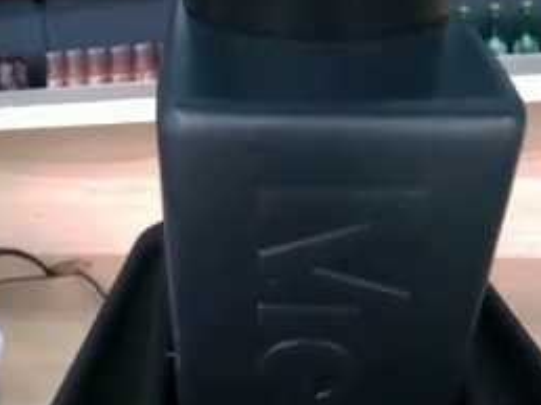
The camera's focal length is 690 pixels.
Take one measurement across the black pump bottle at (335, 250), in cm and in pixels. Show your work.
Real span ≈ 3.3 cm
Edge pixels: (168, 250), (493, 250)
Span in pixels = 493 - 168 = 325 px
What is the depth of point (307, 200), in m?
0.066
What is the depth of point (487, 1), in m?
1.840
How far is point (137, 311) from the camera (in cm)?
10.1
